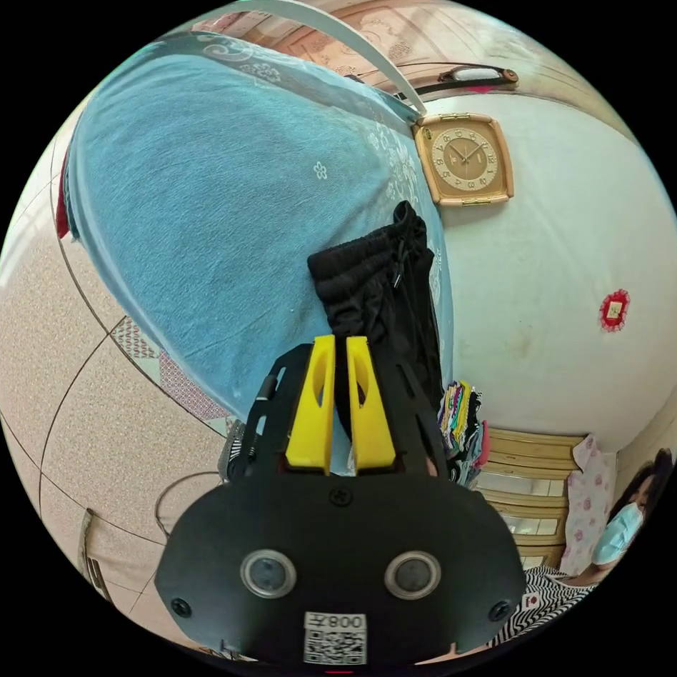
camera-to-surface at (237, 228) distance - 5.1 inches
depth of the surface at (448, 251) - 36.2 inches
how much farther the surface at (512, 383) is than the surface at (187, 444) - 24.5 inches
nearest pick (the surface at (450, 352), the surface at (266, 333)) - the surface at (266, 333)
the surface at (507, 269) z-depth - 31.0 inches
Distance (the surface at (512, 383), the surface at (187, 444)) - 79.6 inches
